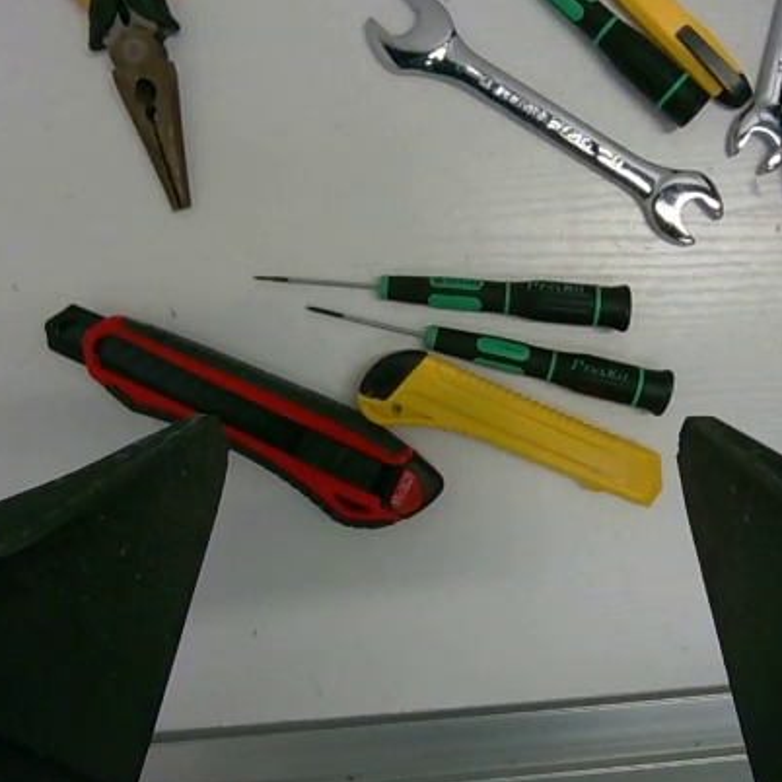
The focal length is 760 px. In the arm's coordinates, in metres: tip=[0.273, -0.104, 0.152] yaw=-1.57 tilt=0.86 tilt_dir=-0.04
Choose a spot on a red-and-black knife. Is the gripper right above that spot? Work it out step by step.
Red-and-black knife: at (343, 460)
Where the gripper would land: (445, 382)
Gap right in the picture ≈ -0.038 m
Gap up in the picture ≈ -0.029 m
Picture right, in the arm's axes = (cos(yaw), sin(yaw)) = (cos(-1.57), sin(-1.57)) = (0.001, -1.000)
Picture up, in the arm's axes = (-sin(yaw), cos(yaw)) = (1.000, 0.001)
Move = gap right · picture right + gap up · picture up = -0.038 · (0.001, -1.000) + (-0.029) · (1.000, 0.001) = (-0.029, 0.038) m
Target = tip + move = (0.273, -0.104) + (-0.029, 0.038) = (0.244, -0.066) m
Distance to move = √((-0.029)² + 0.038²) = 0.048 m
Lined up (within 0.02 m)? 0.048 ≥ 0.02, so no
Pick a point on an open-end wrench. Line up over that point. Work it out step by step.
Open-end wrench: at (428, 47)
Where the gripper would land: (445, 382)
Gap right in the picture ≈ -0.006 m
Gap up in the picture ≈ 0.129 m
Picture right, in the arm's axes = (cos(yaw), sin(yaw)) = (cos(-1.57), sin(-1.57)) = (0.001, -1.000)
Picture up, in the arm's axes = (-sin(yaw), cos(yaw)) = (1.000, 0.001)
Move = gap right · picture right + gap up · picture up = -0.006 · (0.001, -1.000) + 0.129 · (1.000, 0.001) = (0.129, 0.006) m
Target = tip + move = (0.273, -0.104) + (0.129, 0.006) = (0.402, -0.098) m
Distance to move = √(0.129² + 0.006²) = 0.129 m
Lined up before the move (within 0.02 m)? 0.129 ≥ 0.02, so no
